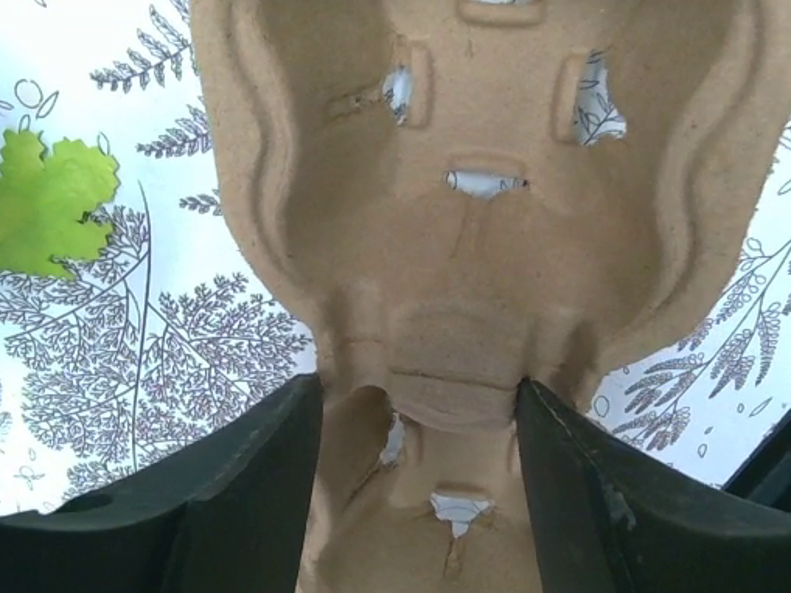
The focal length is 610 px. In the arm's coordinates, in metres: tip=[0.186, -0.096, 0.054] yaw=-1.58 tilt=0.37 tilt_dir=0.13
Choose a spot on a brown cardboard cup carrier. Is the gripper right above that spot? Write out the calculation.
Brown cardboard cup carrier: pixel (484, 174)
Spot straight below the gripper: (418, 392)
Offset right in the picture ≈ 0.015 m
Offset up in the picture ≈ 0.045 m
Picture right, in the arm's axes = (cos(yaw), sin(yaw)) = (cos(-1.58), sin(-1.58)) = (-0.009, -1.000)
Picture up, in the arm's axes = (-sin(yaw), cos(yaw)) = (1.000, -0.009)
Move = offset right × picture right + offset up × picture up = 0.015 × (-0.009, -1.000) + 0.045 × (1.000, -0.009) = (0.045, -0.015) m
Target = tip + move = (0.186, -0.096) + (0.045, -0.015) = (0.231, -0.111) m
Distance to move = √(0.045² + (-0.015)²) = 0.047 m
Lined up (within 0.02 m)? 0.047 ≥ 0.02, so no
